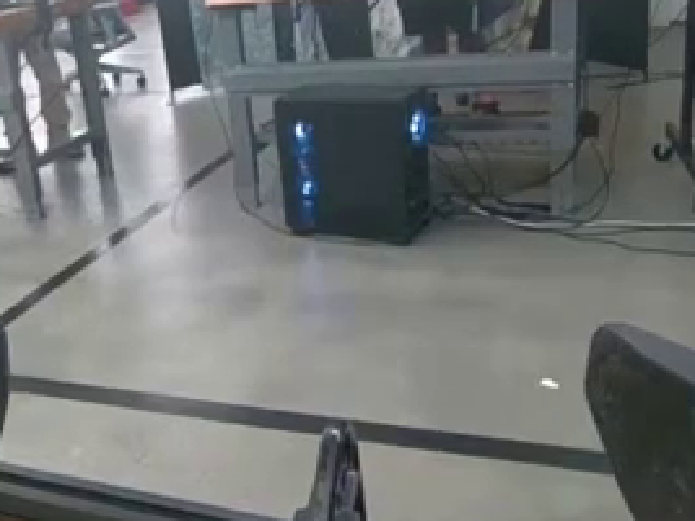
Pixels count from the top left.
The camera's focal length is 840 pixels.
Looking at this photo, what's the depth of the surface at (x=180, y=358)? The depth is 2.14 m.
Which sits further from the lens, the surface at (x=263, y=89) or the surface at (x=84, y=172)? That's the surface at (x=84, y=172).
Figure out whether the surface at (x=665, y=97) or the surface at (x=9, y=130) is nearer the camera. The surface at (x=9, y=130) is closer to the camera.
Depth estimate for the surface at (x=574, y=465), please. Approximately 1.71 m.
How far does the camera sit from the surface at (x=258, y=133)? 3.14 m, roughly.
